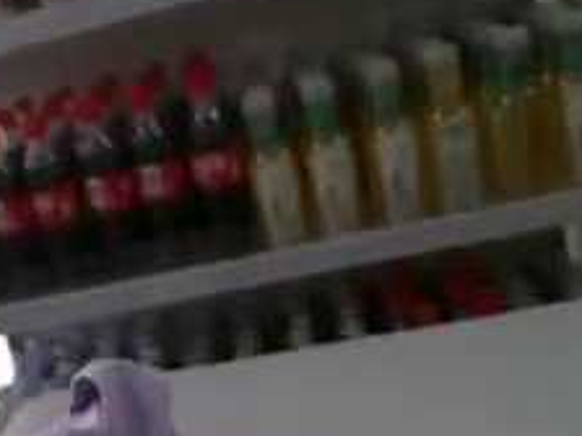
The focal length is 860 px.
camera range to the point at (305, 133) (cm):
112.7
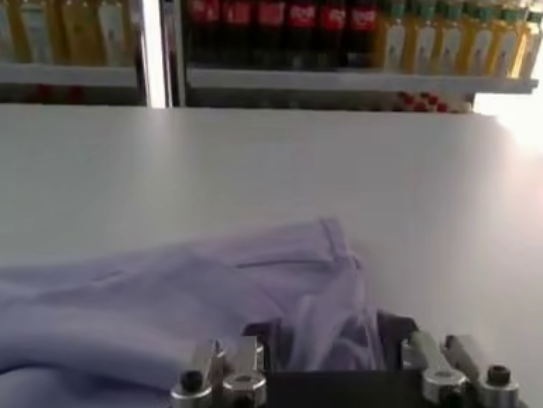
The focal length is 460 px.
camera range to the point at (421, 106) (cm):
131.7
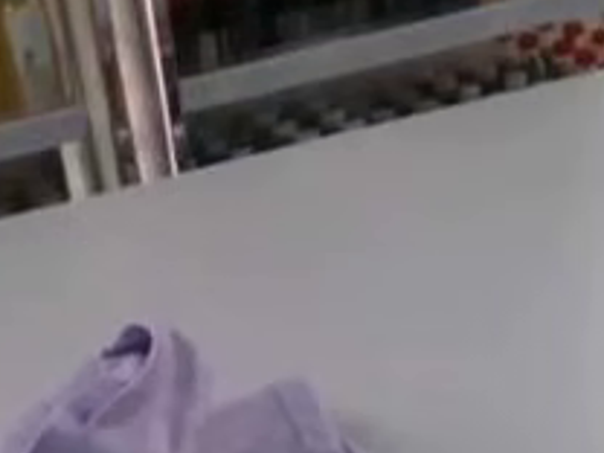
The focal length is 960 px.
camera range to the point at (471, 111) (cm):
64.9
